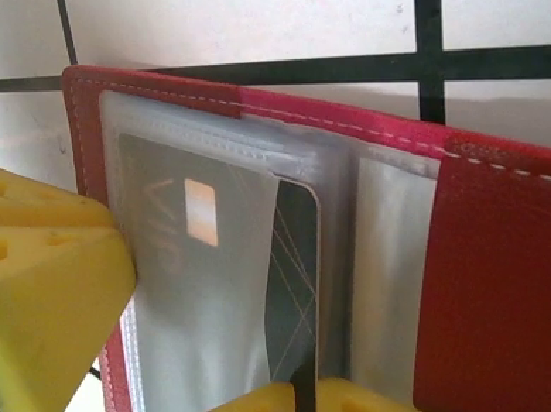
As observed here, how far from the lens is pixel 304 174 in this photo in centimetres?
8.6

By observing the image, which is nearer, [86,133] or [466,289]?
[466,289]

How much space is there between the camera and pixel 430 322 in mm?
78

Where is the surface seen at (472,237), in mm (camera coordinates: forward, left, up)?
(70, -25, -4)

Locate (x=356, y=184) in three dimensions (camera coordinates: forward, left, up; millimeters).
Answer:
(83, -12, 3)

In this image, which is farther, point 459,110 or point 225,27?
point 225,27

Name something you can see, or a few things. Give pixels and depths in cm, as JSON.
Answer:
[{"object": "thin dark credit card", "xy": [294, 287], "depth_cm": 9.2}]

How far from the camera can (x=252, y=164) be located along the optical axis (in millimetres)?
94

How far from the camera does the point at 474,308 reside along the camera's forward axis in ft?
0.24

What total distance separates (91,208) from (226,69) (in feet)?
0.15

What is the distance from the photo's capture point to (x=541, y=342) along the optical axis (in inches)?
2.63

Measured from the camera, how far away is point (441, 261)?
7.4cm

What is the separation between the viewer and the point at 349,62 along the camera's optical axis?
8.3cm

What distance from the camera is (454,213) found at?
2.80 inches

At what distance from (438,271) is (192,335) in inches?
2.49

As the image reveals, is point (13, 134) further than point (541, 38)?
Yes

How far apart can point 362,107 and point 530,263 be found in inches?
1.30

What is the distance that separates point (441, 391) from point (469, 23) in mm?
51
